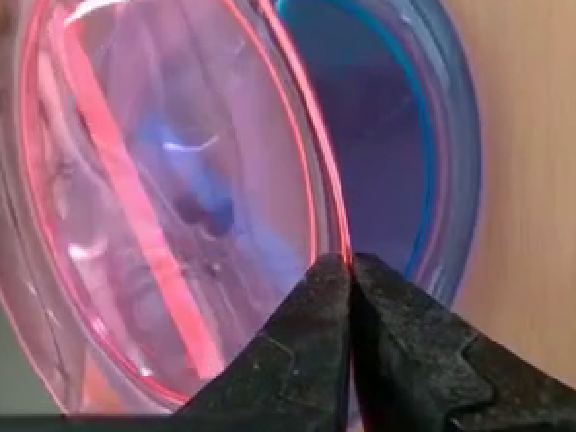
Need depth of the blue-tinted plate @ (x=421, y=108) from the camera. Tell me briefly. Somewhere near 16.0 cm.
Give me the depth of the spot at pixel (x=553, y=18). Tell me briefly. Close to 15.0 cm.
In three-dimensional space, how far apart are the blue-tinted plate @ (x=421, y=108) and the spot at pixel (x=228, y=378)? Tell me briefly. ~11.3 cm
